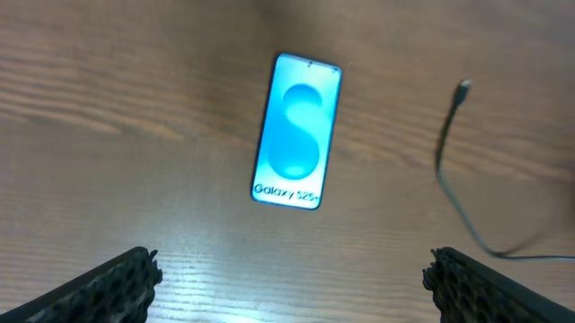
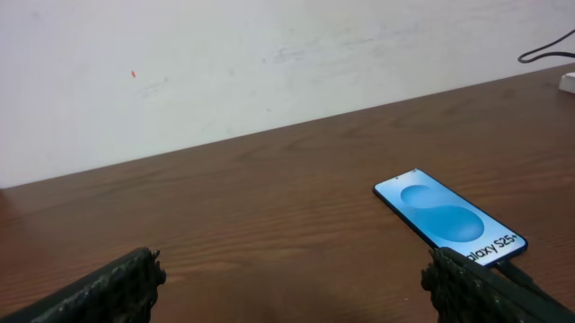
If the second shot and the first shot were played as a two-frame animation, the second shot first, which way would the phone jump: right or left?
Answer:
Left.
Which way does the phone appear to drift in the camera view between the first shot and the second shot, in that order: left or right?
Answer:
Right.
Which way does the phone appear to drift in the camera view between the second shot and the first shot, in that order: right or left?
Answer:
Left.
